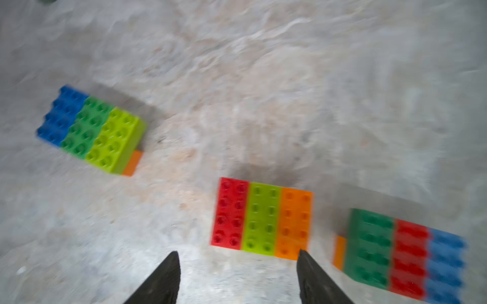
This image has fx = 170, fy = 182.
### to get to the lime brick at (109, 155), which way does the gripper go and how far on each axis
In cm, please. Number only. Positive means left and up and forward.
[14.3, 0.8, 10.8]

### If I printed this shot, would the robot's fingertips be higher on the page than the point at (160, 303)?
yes

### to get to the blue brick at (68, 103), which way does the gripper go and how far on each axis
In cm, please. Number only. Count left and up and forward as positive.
[20.5, 5.3, 14.9]

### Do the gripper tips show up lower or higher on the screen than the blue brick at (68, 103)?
lower

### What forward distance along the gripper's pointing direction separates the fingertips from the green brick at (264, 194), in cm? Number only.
7.7

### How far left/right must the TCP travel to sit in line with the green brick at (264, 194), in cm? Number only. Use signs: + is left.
-2.7

